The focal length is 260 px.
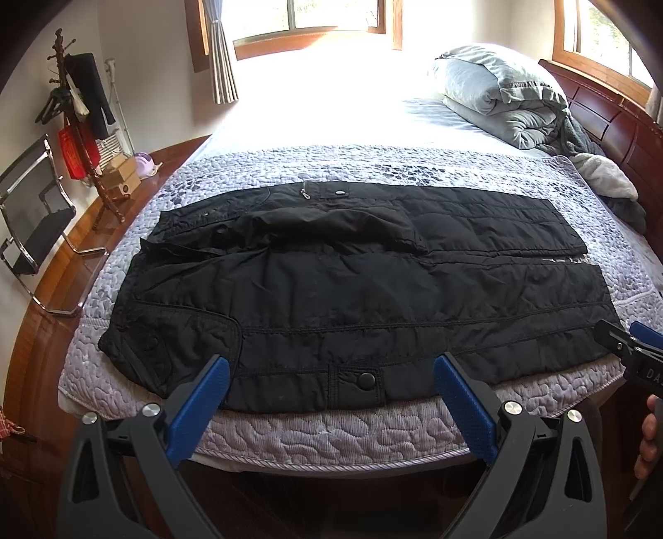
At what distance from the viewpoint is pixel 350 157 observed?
0.632 m

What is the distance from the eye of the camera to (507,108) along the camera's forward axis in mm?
702

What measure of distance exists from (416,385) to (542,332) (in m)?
0.218

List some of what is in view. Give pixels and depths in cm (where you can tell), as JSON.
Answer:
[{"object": "rolled grey duvet", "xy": [497, 95], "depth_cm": 66.1}, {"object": "grey-lilac quilted cover", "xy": [373, 435], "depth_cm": 22.5}, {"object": "coat stand", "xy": [61, 57]}, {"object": "snap button", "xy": [367, 380], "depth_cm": 24.7}, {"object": "chair", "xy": [33, 216]}]

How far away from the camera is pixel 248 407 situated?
229 millimetres

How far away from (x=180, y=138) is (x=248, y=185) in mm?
2089

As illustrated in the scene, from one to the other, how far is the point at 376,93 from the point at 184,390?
69.41 inches

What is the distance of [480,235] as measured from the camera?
385 millimetres

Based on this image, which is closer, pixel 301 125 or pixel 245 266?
pixel 245 266

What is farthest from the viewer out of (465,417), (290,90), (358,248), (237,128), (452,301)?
(290,90)

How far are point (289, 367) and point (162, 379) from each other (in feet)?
0.512

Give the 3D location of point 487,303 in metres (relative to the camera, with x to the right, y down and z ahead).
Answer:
(0.220, 0.029, 0.307)

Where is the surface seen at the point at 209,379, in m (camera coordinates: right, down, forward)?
(-0.051, 0.041, 0.093)

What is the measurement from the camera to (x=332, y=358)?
0.867 feet

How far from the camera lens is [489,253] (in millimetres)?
359

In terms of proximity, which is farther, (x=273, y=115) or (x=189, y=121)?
(x=189, y=121)

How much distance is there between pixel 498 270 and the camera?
1.100 ft

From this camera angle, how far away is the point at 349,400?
9.33 inches
